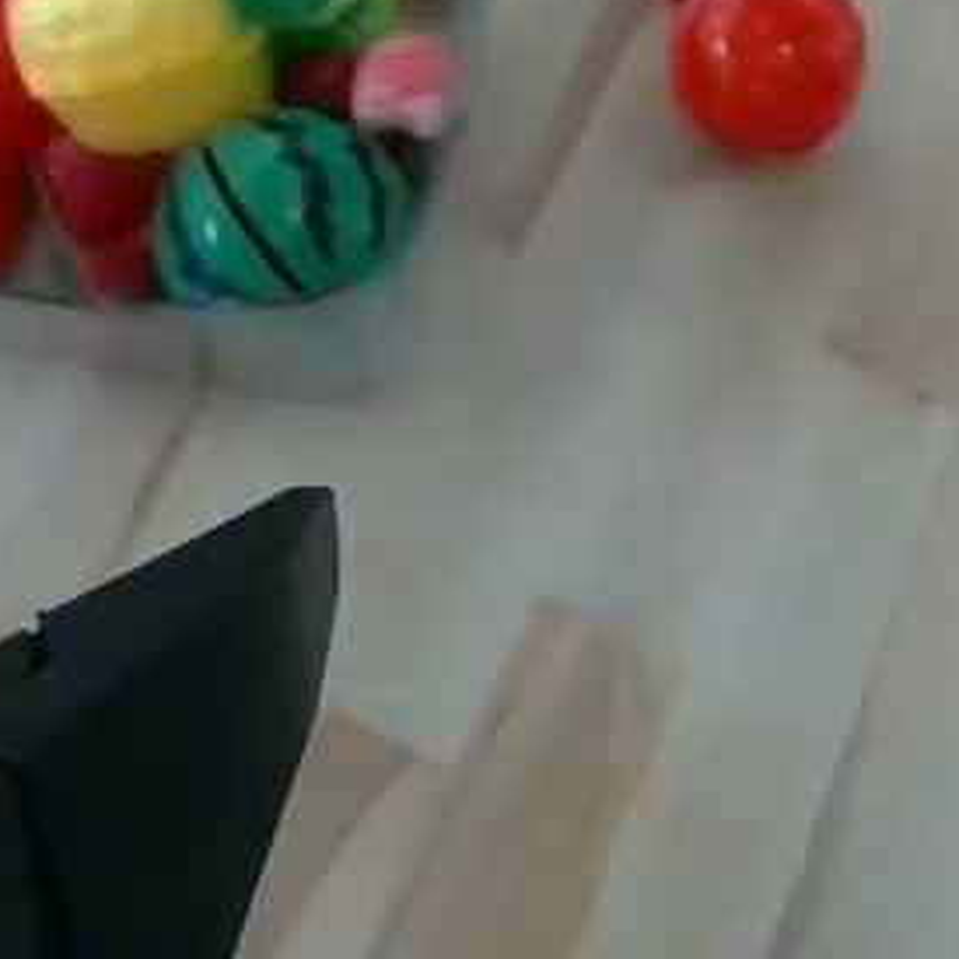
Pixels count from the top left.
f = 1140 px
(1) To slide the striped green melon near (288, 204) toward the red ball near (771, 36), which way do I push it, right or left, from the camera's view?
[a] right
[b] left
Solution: a
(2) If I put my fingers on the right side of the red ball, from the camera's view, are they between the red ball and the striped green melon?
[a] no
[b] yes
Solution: a
